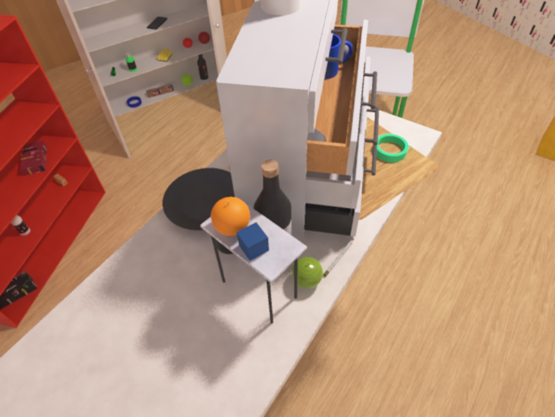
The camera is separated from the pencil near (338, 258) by 970 mm.
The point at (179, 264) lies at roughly 981 mm from the camera.
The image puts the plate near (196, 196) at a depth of 1112 mm.
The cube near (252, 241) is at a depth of 718 mm.
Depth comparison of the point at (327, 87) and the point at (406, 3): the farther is the point at (406, 3).
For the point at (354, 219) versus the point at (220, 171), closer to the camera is the point at (354, 219).
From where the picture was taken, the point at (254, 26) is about 848 mm away.
